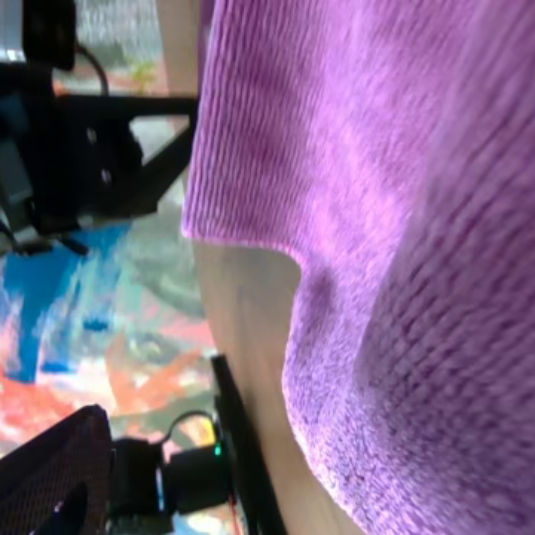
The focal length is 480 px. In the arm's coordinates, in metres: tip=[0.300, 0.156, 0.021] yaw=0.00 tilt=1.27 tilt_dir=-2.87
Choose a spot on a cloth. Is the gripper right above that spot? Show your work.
Cloth: at (361, 138)
Going straight down, the gripper lands at: (440, 395)
Offset right in the picture ≈ -0.050 m
Offset up in the picture ≈ 0.036 m
Picture right, in the arm's axes = (cos(yaw), sin(yaw)) = (cos(0.00), sin(0.00)) = (1.000, 0.000)
Picture up, in the arm's axes = (-sin(yaw), cos(yaw)) = (0.000, 1.000)
Move = offset right · picture right + offset up · picture up = -0.050 · (1.000, 0.000) + 0.036 · (0.000, 1.000) = (-0.050, 0.036) m
Target = tip + move = (0.300, 0.156) + (-0.050, 0.036) = (0.250, 0.192) m
Length of the move = √((-0.050)² + 0.036²) = 0.062 m
Lined up (within 0.02 m)? 0.062 ≥ 0.02, so no
